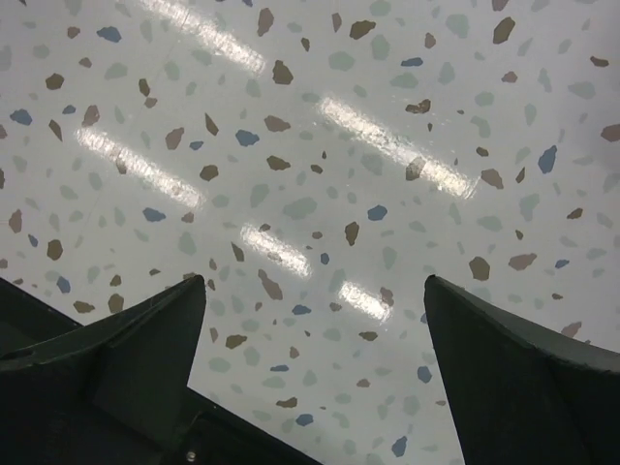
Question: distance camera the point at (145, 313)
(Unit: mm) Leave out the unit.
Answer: 102

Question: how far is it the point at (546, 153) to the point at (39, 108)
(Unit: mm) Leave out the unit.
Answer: 411

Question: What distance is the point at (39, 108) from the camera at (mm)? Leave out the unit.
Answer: 311

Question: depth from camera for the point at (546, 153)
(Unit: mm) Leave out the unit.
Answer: 294

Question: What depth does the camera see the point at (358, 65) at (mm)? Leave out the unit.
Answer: 291

